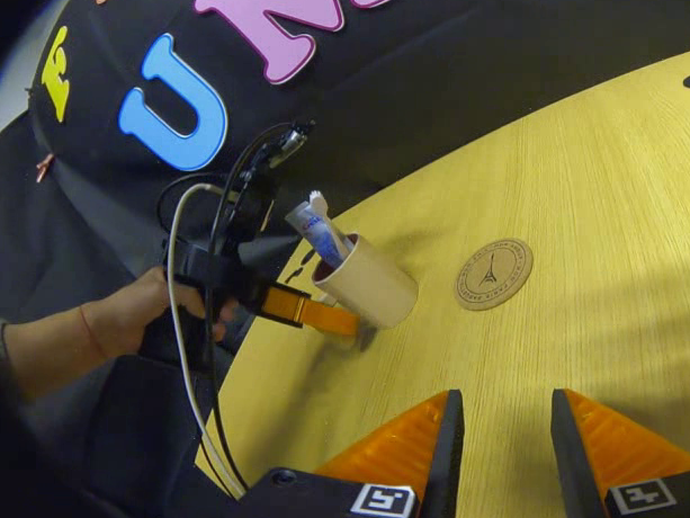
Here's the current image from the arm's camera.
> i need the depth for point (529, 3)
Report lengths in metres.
0.347 m
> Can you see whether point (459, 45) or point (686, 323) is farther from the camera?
Point (459, 45)
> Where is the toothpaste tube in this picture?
The tube is inside the beige cup.
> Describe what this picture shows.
A person's hand works a gripper with orange fingers at a cup of toiletries on a wooden table, with a round coaster nearby and colourful letters on a black backdrop.
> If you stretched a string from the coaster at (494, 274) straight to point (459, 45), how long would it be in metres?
0.407 m
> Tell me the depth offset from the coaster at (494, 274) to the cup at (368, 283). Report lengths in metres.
0.054 m
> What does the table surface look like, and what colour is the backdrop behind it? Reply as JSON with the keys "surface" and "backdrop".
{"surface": "light yellow wood grain", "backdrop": "black"}
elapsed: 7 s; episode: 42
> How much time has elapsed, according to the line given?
7 s
